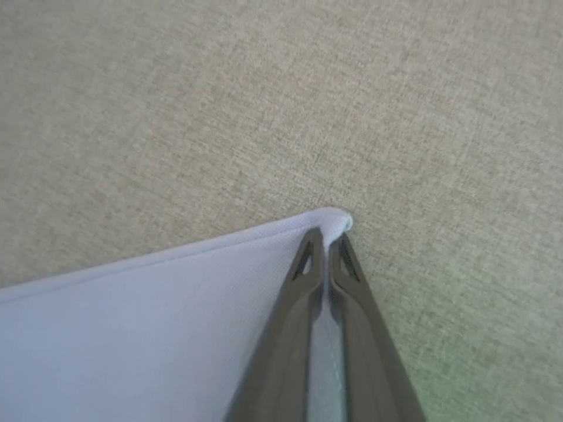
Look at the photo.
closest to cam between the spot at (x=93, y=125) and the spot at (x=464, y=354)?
the spot at (x=464, y=354)
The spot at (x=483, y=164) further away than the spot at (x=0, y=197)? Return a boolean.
false
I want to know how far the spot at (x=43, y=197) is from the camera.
104 millimeters
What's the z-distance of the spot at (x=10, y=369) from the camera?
94 millimeters
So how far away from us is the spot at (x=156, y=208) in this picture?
93 millimeters
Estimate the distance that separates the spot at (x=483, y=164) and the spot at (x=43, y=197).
145 millimeters
